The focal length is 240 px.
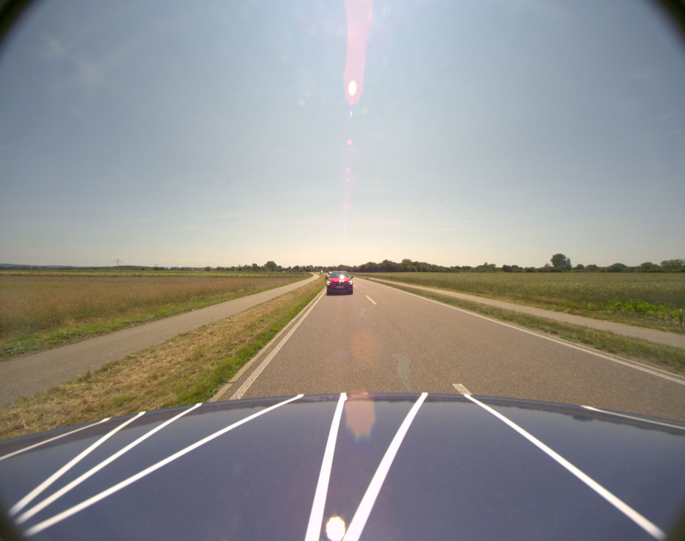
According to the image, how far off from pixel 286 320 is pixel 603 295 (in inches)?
691

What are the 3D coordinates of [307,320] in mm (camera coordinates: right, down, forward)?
(-1256, 1634, 8329)

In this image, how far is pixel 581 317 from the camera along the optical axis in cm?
1060

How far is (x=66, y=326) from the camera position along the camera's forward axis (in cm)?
817

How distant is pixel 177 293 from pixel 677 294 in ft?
95.5

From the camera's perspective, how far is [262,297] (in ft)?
61.9

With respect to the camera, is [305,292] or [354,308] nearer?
[354,308]

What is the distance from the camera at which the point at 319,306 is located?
1179cm

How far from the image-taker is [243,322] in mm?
8878

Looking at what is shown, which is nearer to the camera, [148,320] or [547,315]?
[148,320]

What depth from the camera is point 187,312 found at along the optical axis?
12.0 metres

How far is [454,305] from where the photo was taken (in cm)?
1069

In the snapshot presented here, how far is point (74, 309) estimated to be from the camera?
8683 mm

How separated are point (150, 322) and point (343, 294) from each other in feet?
34.6

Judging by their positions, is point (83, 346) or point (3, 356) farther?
point (83, 346)

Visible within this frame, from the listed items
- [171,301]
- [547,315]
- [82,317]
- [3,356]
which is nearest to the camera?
[3,356]

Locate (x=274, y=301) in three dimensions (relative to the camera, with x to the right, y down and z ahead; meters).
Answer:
(-4.53, 1.82, 15.67)

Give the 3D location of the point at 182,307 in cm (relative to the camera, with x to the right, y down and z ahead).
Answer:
(-868, 183, 1291)

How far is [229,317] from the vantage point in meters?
10.9

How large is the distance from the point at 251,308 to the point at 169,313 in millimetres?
3683

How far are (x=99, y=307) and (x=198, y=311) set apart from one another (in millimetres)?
3868

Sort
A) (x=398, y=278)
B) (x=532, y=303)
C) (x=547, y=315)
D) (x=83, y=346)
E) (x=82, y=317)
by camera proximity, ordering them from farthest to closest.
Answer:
(x=398, y=278)
(x=532, y=303)
(x=547, y=315)
(x=82, y=317)
(x=83, y=346)

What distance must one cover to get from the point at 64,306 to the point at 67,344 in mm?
2753
